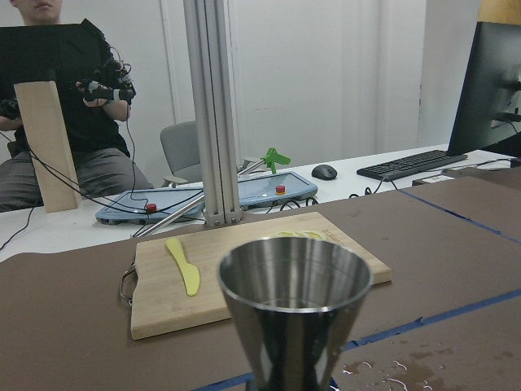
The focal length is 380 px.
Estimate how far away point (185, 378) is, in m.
0.367
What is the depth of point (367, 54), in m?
2.635
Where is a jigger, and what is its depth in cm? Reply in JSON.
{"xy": [295, 291], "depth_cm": 18.4}
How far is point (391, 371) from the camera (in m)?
0.356
